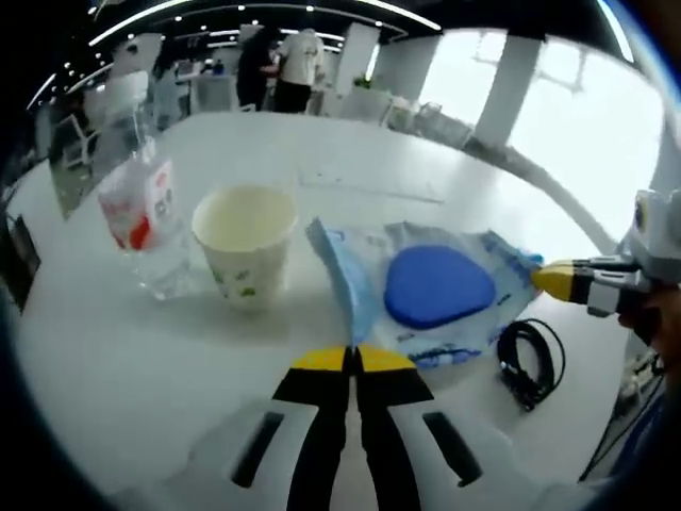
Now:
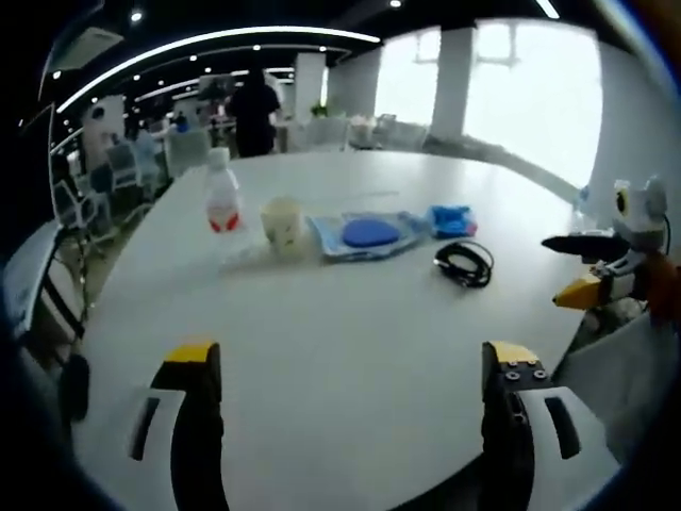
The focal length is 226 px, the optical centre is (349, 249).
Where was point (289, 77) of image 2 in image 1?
[338, 46]
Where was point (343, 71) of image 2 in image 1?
[394, 51]
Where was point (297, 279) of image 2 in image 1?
[257, 371]
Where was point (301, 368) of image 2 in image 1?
out of view
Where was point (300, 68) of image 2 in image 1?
[351, 38]
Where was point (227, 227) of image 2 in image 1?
[132, 243]
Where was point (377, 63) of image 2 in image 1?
[432, 50]
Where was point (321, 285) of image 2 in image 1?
hidden
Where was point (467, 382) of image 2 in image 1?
out of view
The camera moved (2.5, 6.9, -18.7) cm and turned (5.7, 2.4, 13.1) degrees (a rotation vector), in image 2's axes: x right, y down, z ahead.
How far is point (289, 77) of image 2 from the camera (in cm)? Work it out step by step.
In image 1: (338, 46)
Lens distortion: too large to triangulate
Estimated depth ≈ 443.3 cm
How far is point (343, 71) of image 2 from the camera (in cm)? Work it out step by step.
In image 1: (394, 51)
Lens distortion: too large to triangulate
Estimated depth ≈ 459.6 cm
